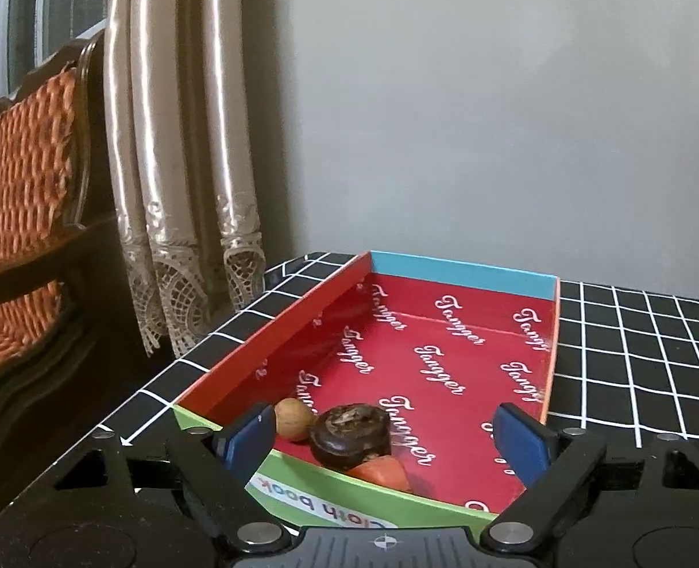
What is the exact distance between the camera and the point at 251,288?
599 millimetres

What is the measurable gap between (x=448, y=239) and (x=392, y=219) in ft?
0.261

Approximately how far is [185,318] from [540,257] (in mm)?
471

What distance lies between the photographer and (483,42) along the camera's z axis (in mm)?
424

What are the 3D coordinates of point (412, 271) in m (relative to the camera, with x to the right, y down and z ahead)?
(0.054, -0.011, 0.370)

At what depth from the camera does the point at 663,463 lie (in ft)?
0.221

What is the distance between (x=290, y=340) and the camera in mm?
287

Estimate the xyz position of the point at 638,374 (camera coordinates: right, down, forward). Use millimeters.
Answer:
(224, 69, 274)

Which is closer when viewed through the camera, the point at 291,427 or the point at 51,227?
the point at 291,427

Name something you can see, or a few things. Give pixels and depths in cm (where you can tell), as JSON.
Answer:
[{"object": "tan nut-like fruit", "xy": [294, 419], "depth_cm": 23.2}, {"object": "wooden chair", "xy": [1, 254]}, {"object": "dark brown round fruit", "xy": [351, 435], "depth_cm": 21.2}, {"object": "red box", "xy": [443, 358], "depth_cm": 31.8}]

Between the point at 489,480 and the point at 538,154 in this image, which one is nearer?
the point at 489,480

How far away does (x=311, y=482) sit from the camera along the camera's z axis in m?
0.159

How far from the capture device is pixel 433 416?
25.9 centimetres

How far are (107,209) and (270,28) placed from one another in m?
0.374

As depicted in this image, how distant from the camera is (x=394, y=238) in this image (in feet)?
1.864

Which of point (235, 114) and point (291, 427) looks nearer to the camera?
point (291, 427)

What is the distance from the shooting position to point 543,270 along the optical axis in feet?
1.604

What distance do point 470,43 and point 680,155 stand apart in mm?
277
